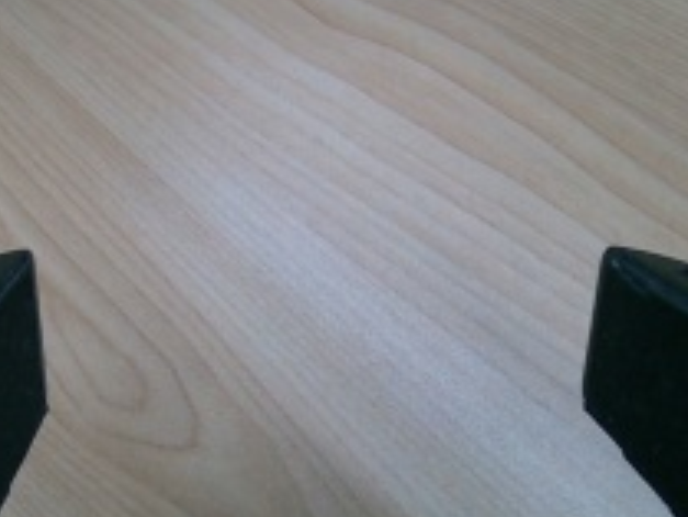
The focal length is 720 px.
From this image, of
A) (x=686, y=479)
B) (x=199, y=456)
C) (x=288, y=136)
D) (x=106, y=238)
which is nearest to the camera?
(x=686, y=479)

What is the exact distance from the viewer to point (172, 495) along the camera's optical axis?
13.7 centimetres

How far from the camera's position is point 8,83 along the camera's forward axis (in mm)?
182

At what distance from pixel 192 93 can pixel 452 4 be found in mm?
83

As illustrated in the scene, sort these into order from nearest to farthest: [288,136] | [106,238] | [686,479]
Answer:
[686,479]
[106,238]
[288,136]

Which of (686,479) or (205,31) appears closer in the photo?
(686,479)

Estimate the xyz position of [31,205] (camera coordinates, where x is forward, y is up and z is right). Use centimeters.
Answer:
(16.5, 1.3, -7.6)

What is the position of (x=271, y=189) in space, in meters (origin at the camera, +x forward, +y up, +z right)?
(0.175, 0.017, -0.018)

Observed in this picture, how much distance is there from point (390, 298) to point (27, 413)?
0.092 metres

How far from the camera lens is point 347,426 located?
0.148 m

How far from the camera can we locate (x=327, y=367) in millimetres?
154

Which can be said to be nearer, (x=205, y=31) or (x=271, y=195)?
(x=271, y=195)

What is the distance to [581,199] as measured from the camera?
183 mm

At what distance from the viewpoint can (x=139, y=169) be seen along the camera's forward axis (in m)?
0.173

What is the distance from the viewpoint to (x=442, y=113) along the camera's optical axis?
0.193 m

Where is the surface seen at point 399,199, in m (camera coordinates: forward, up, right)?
(0.177, 0.015, 0.013)

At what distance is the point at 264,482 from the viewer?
0.462 ft

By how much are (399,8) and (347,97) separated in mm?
39

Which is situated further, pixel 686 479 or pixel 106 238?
pixel 106 238

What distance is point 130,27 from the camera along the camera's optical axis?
0.645 feet

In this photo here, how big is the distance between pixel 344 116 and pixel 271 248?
0.044 meters

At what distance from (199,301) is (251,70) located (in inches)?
2.79

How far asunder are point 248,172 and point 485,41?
8.1cm
